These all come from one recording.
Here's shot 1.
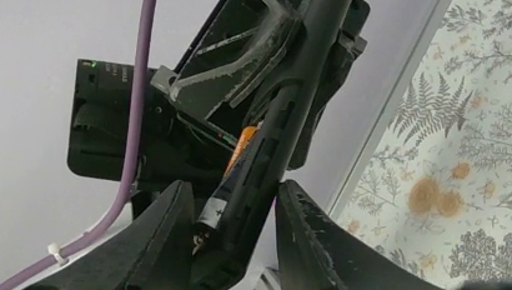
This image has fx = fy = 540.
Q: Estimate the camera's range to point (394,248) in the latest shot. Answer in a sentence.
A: Its depth is about 64.3 cm.
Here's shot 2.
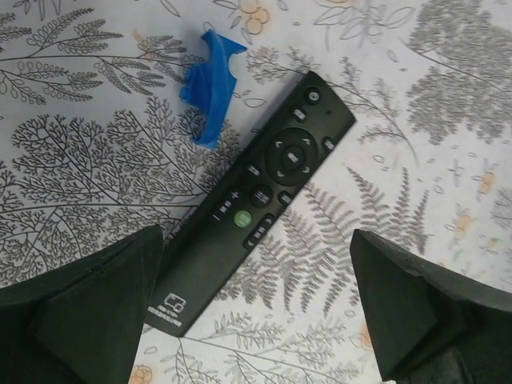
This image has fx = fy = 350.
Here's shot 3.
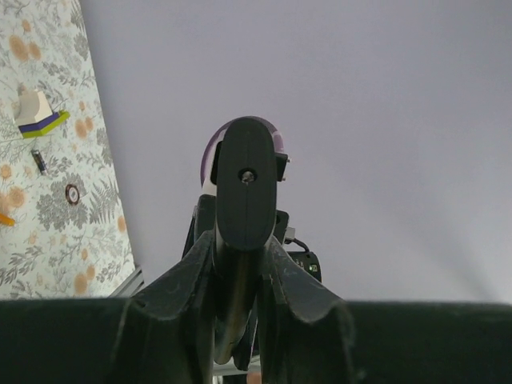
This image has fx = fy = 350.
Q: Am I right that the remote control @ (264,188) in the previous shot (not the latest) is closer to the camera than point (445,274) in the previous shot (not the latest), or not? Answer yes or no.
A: no
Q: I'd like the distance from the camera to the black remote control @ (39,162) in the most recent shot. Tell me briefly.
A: Looks like 53.9 cm.
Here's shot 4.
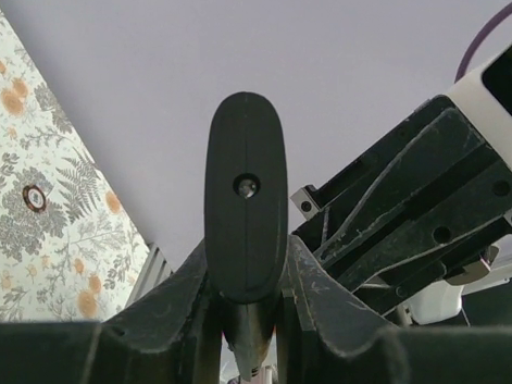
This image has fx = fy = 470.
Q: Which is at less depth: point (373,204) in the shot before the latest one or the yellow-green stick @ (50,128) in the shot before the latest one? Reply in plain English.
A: The yellow-green stick @ (50,128) in the shot before the latest one, it seems.
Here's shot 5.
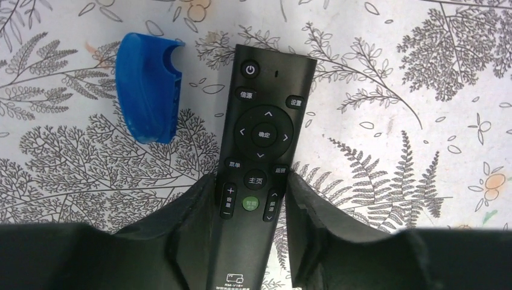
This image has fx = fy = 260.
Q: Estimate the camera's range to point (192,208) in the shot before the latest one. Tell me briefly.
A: Somewhere near 88.1 cm.
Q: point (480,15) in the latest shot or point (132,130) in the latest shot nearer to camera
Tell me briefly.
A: Closer: point (132,130) in the latest shot
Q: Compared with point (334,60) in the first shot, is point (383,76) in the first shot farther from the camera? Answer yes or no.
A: yes
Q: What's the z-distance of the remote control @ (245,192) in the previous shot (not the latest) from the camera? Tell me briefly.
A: Looks like 8.5 cm.
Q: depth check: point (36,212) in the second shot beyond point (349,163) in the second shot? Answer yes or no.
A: no
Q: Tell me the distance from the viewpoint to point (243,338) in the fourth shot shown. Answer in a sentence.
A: The camera is 10.4 cm from point (243,338) in the fourth shot shown.
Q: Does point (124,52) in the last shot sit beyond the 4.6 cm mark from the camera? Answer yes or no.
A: yes
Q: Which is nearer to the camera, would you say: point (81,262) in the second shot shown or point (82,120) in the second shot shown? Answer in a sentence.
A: Point (81,262) in the second shot shown is closer to the camera.
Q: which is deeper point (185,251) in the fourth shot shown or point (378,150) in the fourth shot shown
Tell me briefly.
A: Farther: point (185,251) in the fourth shot shown
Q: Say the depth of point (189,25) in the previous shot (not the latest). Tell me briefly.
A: 73.5 cm or so.
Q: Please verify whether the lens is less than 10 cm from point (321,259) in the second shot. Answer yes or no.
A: no
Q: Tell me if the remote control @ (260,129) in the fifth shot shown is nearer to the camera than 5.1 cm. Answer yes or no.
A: no
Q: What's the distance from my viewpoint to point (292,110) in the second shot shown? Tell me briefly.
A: 16.9 cm.
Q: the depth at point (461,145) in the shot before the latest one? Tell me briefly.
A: Maybe 20.7 cm.
